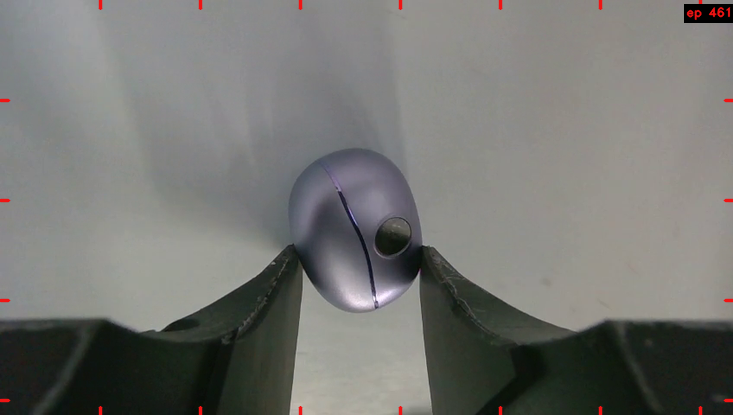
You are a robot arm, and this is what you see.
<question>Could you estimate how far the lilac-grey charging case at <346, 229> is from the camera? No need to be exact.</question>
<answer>It's about 121 mm away.</answer>
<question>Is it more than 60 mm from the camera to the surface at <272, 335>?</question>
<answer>Yes.</answer>
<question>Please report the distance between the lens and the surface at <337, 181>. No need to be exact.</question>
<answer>Estimated at 122 mm.</answer>
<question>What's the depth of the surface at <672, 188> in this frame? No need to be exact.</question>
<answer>I'd estimate 223 mm.</answer>
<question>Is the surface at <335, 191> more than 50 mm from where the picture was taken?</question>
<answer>Yes.</answer>
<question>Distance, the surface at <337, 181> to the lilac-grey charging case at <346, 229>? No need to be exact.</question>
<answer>Close to 16 mm.</answer>
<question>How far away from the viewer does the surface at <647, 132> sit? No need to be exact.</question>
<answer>The depth is 201 mm.</answer>
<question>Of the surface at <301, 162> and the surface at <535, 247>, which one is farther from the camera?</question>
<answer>I'd go with the surface at <535, 247>.</answer>
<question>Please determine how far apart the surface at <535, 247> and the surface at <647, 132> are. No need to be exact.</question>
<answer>About 89 mm, straight-line.</answer>
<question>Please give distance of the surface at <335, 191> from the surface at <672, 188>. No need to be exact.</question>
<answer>Roughly 220 mm in a straight line.</answer>
